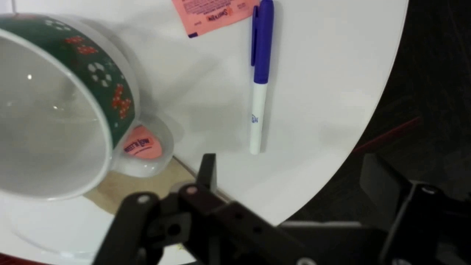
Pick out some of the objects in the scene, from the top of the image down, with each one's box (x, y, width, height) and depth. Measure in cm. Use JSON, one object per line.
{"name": "green and white mug", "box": [0, 14, 173, 186], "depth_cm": 23.6}
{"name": "pink sweetener packet", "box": [123, 125, 39, 34], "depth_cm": 26.6}
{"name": "brown paper napkin", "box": [85, 158, 110, 57], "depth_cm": 28.9}

